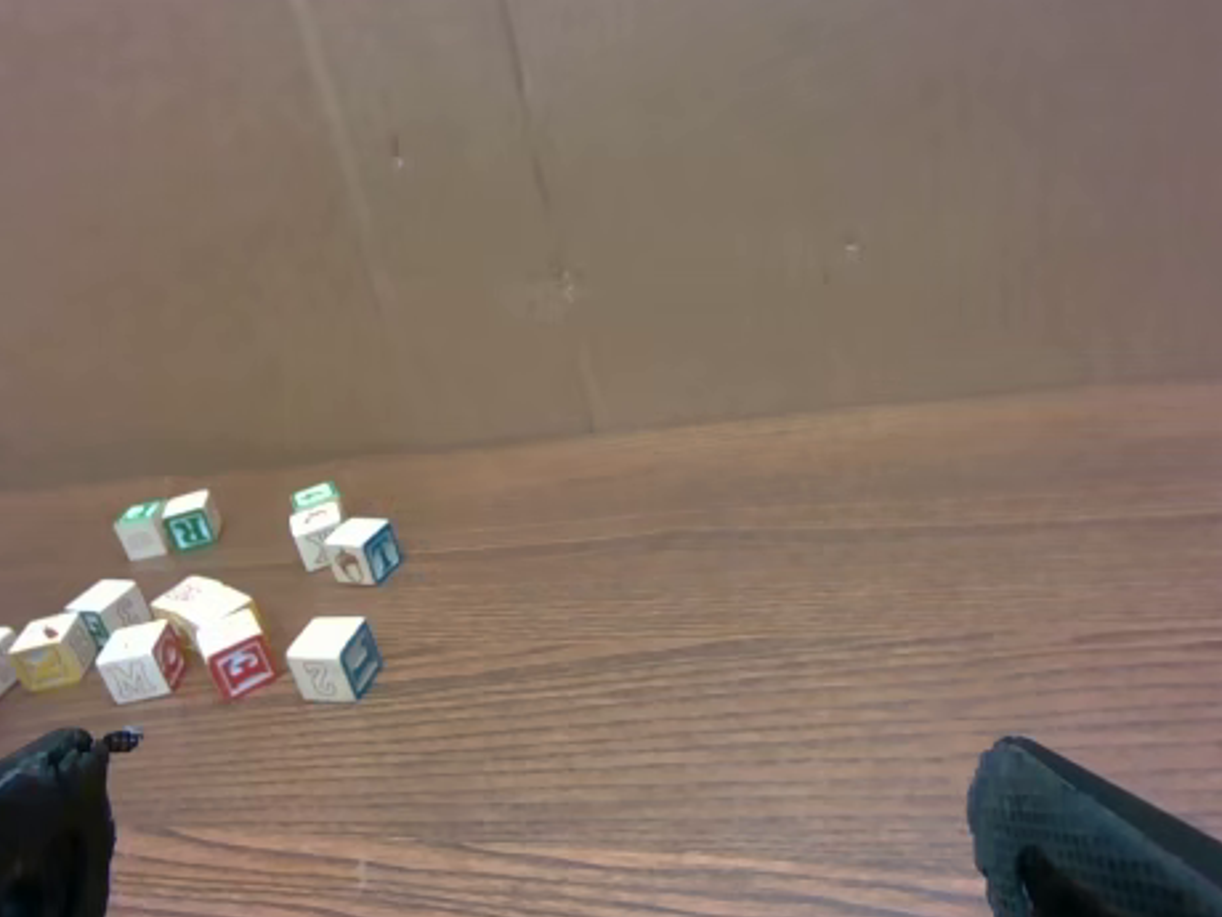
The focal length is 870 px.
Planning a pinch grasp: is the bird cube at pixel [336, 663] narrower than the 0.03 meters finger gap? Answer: No
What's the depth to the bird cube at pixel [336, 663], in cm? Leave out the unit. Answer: 41.4
